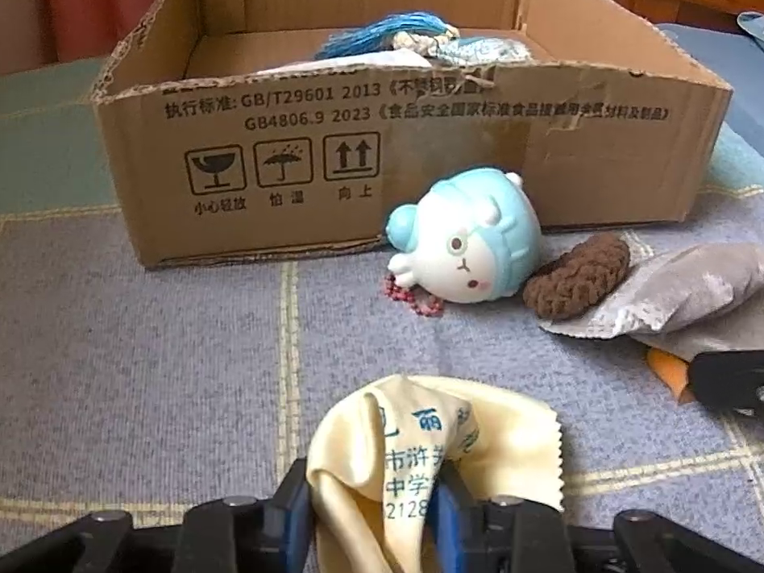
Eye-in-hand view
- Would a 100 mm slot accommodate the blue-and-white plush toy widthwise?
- yes
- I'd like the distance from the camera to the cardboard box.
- 198 mm
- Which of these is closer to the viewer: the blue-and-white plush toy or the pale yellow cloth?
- the pale yellow cloth
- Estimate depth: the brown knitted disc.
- 187 mm
